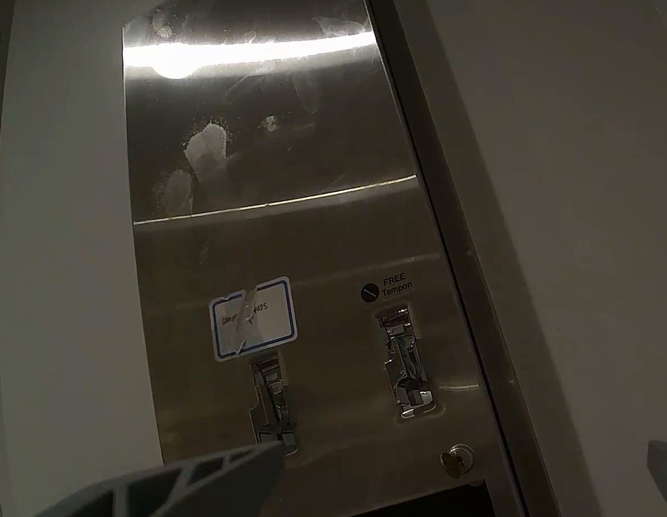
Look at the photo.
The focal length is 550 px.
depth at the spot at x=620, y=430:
371mm
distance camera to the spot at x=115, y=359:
629mm
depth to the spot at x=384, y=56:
520mm
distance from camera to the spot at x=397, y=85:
547mm
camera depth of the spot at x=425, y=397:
412mm
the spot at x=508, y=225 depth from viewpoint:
463mm
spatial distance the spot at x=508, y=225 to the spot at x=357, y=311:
152mm
